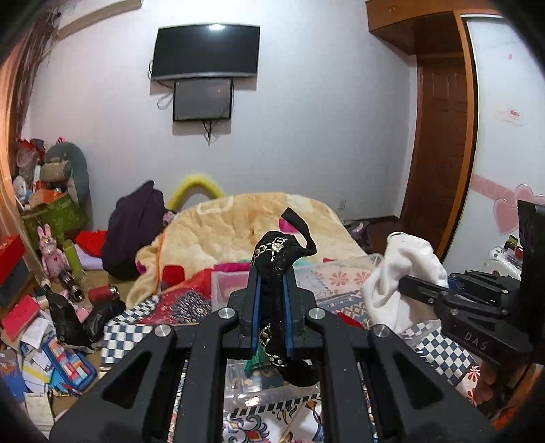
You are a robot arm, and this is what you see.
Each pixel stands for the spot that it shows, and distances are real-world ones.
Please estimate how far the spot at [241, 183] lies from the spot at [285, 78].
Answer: I'd say 87.7 centimetres.
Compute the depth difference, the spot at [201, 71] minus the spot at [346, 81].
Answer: Estimated -35.6 centimetres.
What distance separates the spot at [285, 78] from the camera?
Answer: Close to 129.1 centimetres.
